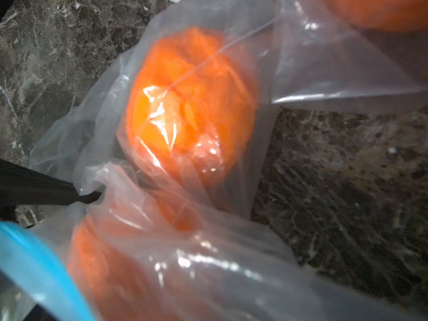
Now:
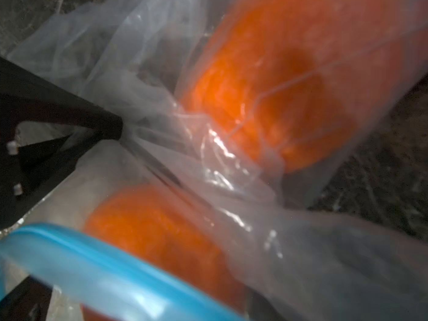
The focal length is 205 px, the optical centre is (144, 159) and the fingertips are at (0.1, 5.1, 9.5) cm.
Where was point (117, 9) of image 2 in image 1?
[90, 108]
